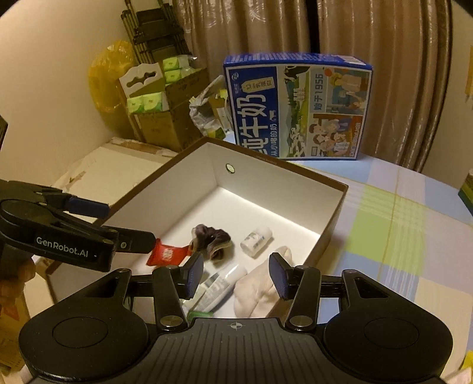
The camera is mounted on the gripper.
If someone said the red packet located at column 167, row 253 is to the right of the small white bottle located at column 255, row 240 in this photo, would they be wrong? Answer: Yes.
Imagine a barrier running down the right edge of the frame. Which would be nearer to it sideways, the red packet located at column 167, row 253 or the small white bottle located at column 255, row 240? Answer: The small white bottle.
If you read the photo like a line of Hebrew text, does the checked cloth located at column 399, row 236 come before or after the middle? Answer: Before.
